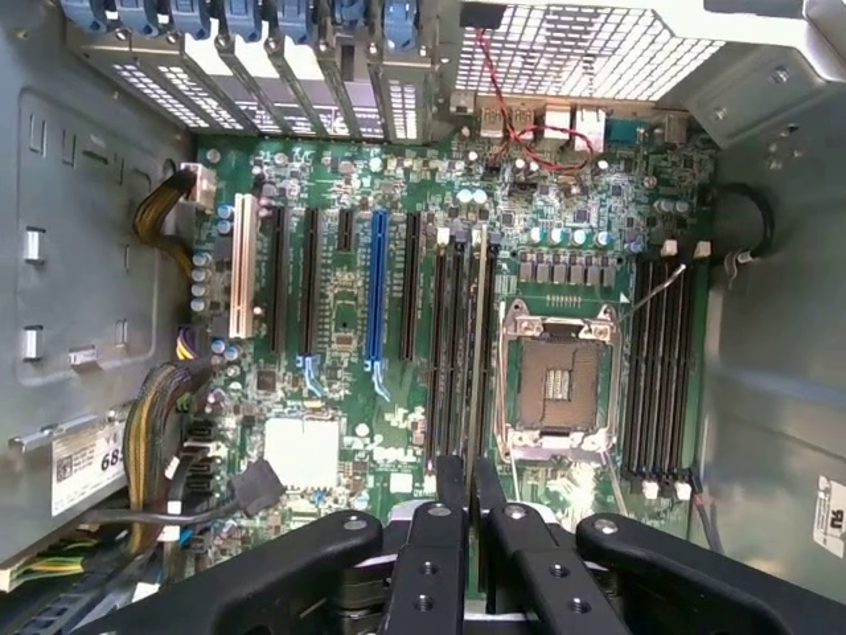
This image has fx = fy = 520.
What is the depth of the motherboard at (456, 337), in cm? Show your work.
True size ≈ 30.6 cm
Endpoints: (209, 349), (703, 327)
Size in pixels = sqrt((703 - 209)^2 + (349 - 327)^2) = 494 px
Distance from the camera = focal length * true size / size in pixels = 520 * 30.6 / 494 = 32.2 cm
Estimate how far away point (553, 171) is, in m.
0.32
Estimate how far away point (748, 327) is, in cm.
28.8
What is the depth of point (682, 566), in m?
0.09
